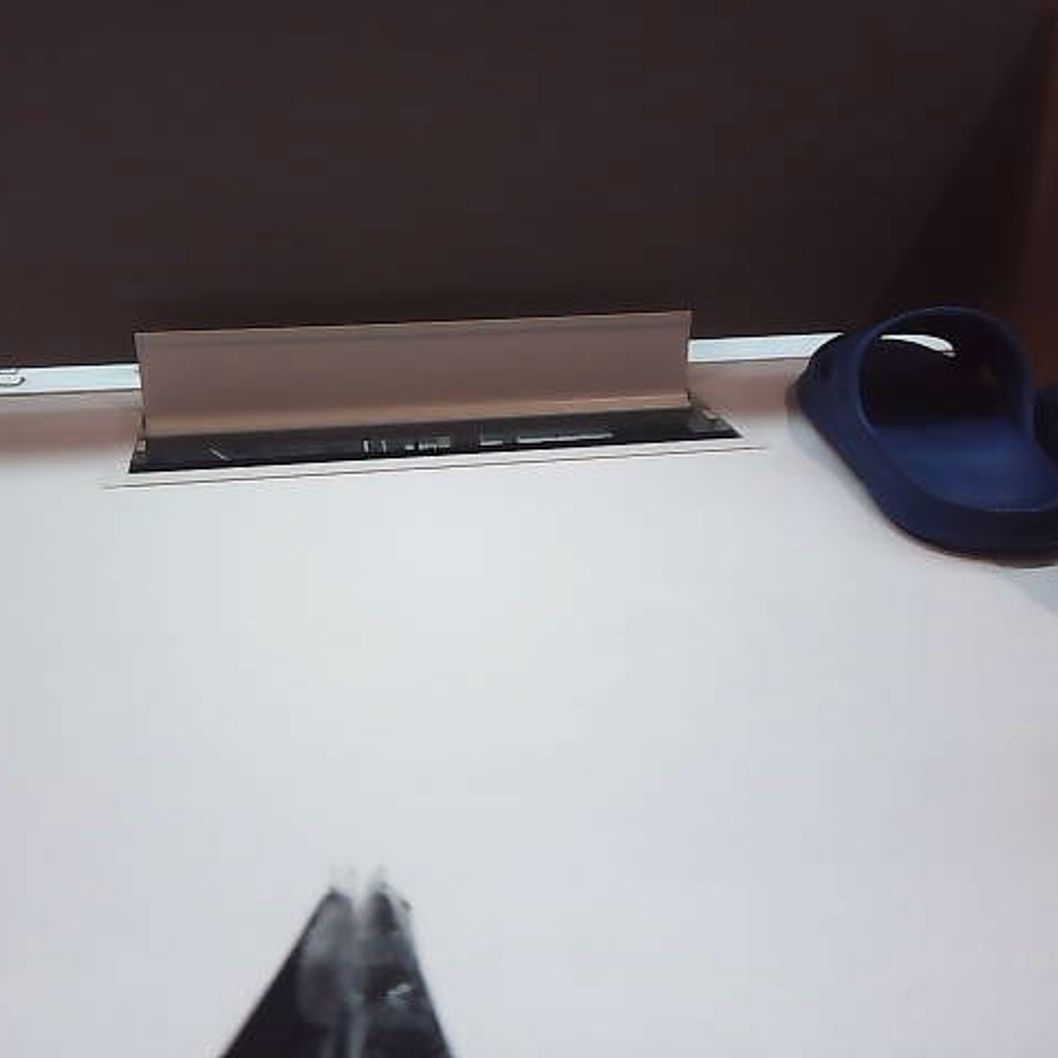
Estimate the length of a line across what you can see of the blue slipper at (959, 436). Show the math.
Physical size ≈ 10.1 cm
Endpoints: (854, 469), (1031, 414)
Apparent size = √((1031 − 854)² + (469 − 414)²) = 185 px
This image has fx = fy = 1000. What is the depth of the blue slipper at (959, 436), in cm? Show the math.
Distance = focal length × physical size / apparent size = 1000 × 10.1 / 185 = 54.6 cm
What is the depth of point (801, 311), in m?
0.72
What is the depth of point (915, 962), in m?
0.28
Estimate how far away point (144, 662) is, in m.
0.41
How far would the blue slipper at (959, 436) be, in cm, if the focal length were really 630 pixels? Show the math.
Distance = focal length × physical size / apparent size = 630 × 10.1 / 185 = 34.4 cm
